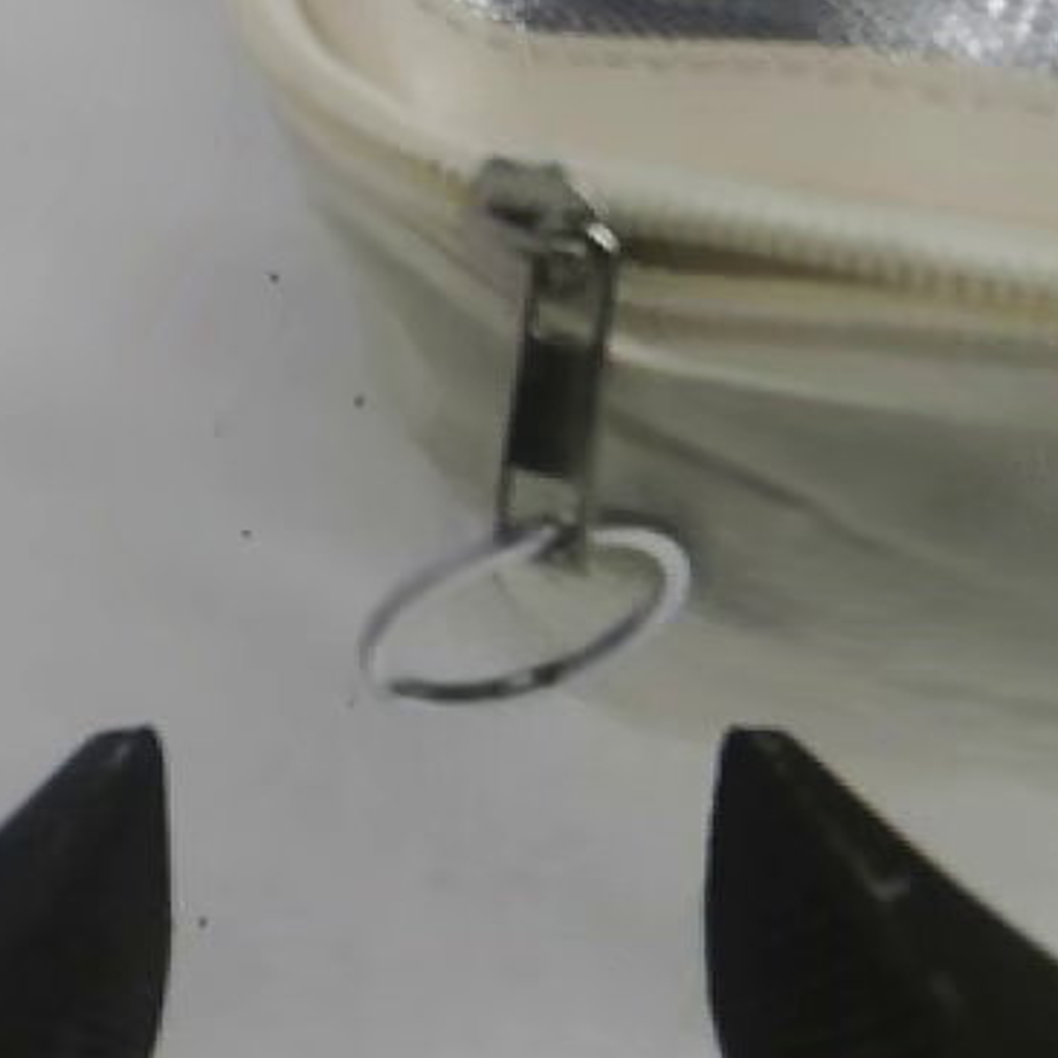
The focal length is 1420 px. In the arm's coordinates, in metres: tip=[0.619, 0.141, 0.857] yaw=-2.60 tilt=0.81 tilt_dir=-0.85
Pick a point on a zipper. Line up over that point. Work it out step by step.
Zipper: at (836, 250)
Going straight down, the gripper lands at: (544, 939)
Offset right in the picture ≈ 0.033 m
Offset up in the picture ≈ 0.029 m
Picture right, in the arm's axes = (cos(yaw), sin(yaw)) = (cos(-2.60), sin(-2.60)) = (-0.857, -0.516)
Picture up, in the arm's axes = (-sin(yaw), cos(yaw)) = (0.516, -0.857)
Move = offset right * picture right + offset up * picture up = 0.033 * (-0.857, -0.516) + 0.029 * (0.516, -0.857) = (-0.013, -0.042) m
New position = tip + move = (0.619, 0.141) + (-0.013, -0.042) = (0.606, 0.099) m
Distance to move = sqrt((-0.013)^2 + (-0.042)^2) = 0.044 m
Lined up before the move (within 0.02 m)? 0.044 >= 0.02, so no
